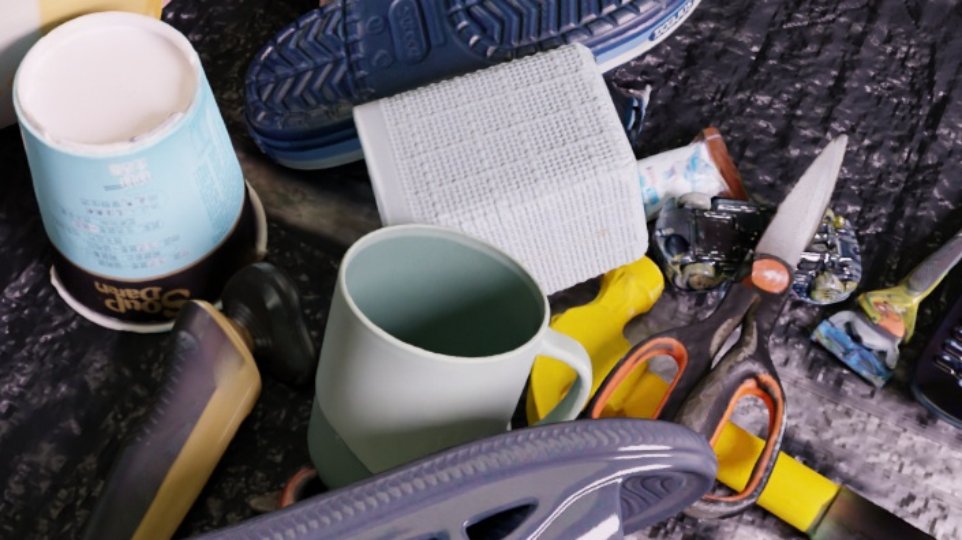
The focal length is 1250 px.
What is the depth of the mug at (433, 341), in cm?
52.4
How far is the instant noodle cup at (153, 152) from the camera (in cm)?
57.2
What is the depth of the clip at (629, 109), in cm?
65.1
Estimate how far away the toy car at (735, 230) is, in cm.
61.6
